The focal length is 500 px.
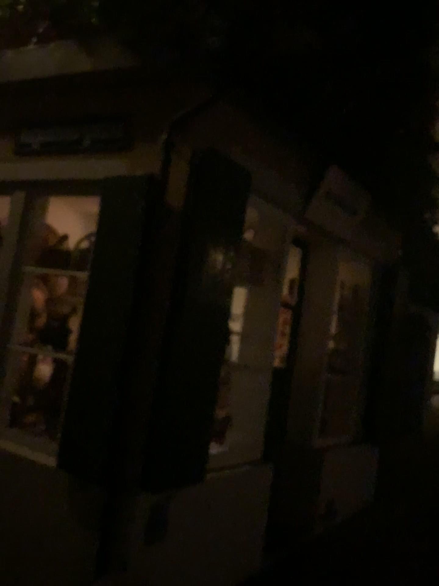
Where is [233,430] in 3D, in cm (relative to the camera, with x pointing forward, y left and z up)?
(344, -10, -99)

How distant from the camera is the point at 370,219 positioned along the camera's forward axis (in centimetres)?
431

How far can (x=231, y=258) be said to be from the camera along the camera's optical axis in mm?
2676

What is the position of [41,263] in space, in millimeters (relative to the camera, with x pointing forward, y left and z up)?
(3023, 1079, 142)

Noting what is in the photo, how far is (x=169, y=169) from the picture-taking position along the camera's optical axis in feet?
8.21

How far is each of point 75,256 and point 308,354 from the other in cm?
208

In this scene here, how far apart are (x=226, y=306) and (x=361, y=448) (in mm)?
2546

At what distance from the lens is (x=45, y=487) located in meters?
2.61

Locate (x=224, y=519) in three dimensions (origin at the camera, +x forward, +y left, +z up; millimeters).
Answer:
(2908, -31, -1360)

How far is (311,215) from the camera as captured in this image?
3.61 metres

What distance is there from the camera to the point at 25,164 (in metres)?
3.07

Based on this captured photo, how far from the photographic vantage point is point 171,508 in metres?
2.54

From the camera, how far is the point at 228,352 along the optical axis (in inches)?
135

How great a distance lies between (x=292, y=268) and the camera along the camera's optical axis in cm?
387
